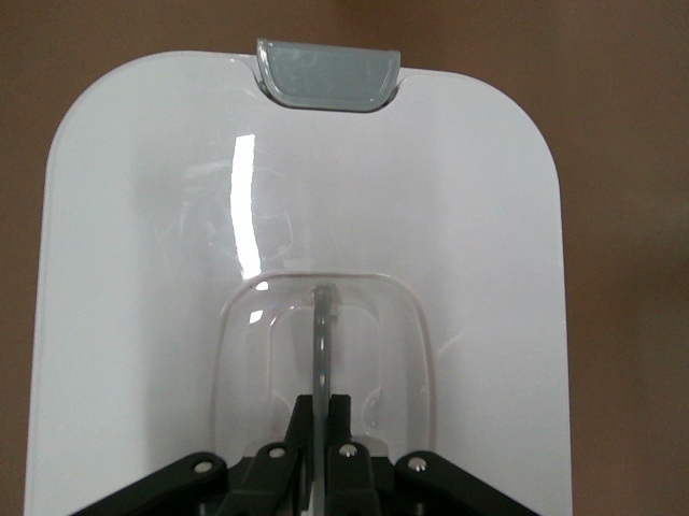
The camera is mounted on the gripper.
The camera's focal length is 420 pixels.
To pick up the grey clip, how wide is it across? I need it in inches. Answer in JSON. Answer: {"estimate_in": 1.1}
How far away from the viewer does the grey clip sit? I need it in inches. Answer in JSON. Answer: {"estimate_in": 7.3}
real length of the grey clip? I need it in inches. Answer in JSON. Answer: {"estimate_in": 2.4}
